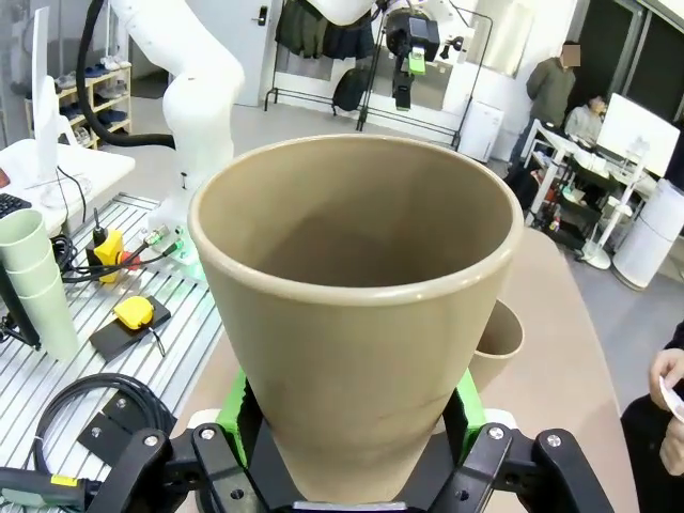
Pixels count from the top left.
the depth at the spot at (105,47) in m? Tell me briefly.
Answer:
The spot at (105,47) sits 2.52 m from the camera.
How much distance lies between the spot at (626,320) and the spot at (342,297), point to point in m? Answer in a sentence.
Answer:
A straight line from the spot at (626,320) to the spot at (342,297) would be 2.81 m long.
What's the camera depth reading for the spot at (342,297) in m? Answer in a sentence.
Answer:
The distance from the camera to the spot at (342,297) comes out to 0.06 m.
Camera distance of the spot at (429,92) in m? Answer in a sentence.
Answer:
In this image, the depth of the spot at (429,92) is roughly 3.64 m.
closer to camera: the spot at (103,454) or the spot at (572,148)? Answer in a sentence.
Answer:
Comparing the spot at (103,454) with the spot at (572,148), the nearer to the camera is the spot at (103,454).
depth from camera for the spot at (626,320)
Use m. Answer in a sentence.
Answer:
The distance from the camera to the spot at (626,320) comes out to 2.10 m.
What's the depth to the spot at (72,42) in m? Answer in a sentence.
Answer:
Along the camera's viewing axis, the spot at (72,42) is 2.19 m out.
